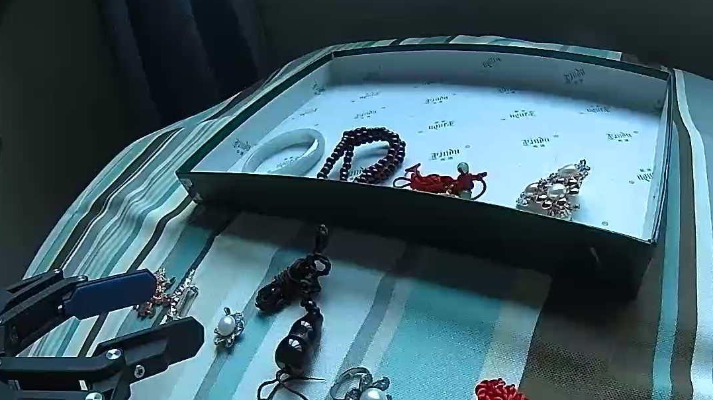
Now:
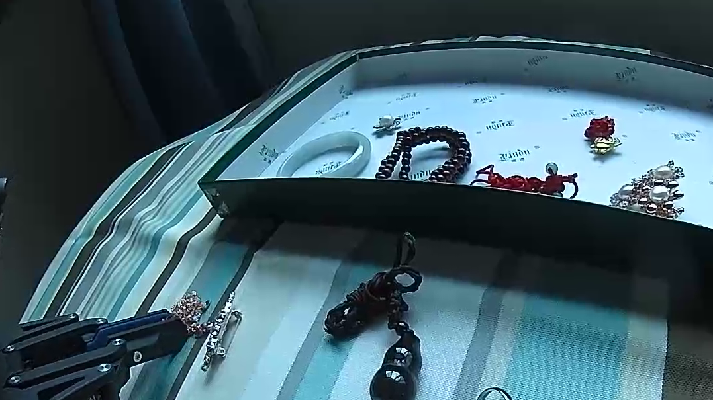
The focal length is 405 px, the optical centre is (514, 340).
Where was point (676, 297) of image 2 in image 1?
[555, 290]
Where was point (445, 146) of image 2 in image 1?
[385, 145]
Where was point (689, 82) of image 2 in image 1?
[633, 84]
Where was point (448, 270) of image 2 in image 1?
[361, 258]
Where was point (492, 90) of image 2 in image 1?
[446, 91]
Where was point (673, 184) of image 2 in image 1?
[573, 181]
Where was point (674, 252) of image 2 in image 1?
[551, 247]
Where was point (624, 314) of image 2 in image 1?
[499, 303]
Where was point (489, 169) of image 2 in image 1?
[415, 167]
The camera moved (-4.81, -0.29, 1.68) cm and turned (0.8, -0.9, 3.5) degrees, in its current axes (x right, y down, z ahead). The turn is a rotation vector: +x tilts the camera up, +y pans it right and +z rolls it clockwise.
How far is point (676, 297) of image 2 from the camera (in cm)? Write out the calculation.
Same point in image 1: (555, 290)
Lens distortion: too large to triangulate
Estimated depth: about 16.2 cm
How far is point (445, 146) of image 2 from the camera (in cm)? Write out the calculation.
Same point in image 1: (385, 145)
Lens distortion: too large to triangulate
Estimated depth: about 23.5 cm
